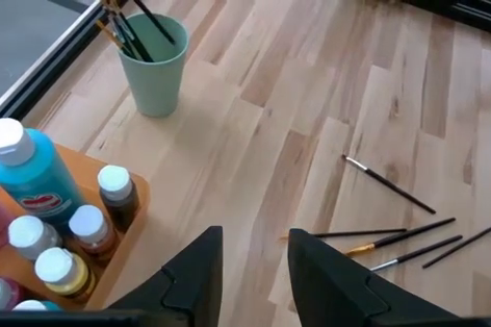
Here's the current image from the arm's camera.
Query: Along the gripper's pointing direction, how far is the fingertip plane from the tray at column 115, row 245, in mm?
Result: 186 mm
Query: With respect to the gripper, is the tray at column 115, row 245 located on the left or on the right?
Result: left
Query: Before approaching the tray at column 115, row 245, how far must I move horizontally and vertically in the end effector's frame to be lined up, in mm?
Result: 116 mm left, then 103 mm down
